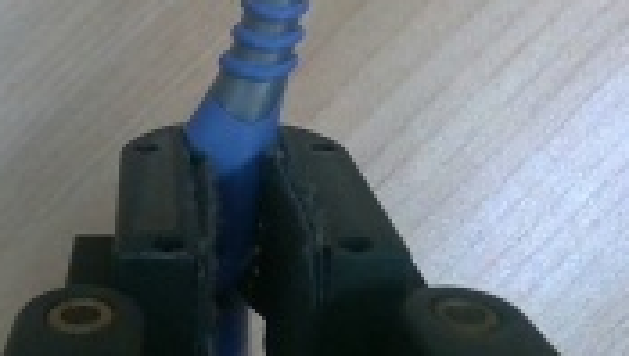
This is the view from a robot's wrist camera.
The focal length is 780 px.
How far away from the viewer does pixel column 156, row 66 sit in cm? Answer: 15.9 centimetres
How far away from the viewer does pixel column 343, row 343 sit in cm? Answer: 8.2 centimetres
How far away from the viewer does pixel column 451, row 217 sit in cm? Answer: 16.8 centimetres
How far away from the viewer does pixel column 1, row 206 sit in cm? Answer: 15.4 centimetres
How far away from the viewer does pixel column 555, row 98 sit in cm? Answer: 17.1 centimetres
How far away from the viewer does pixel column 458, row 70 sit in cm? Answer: 16.8 centimetres
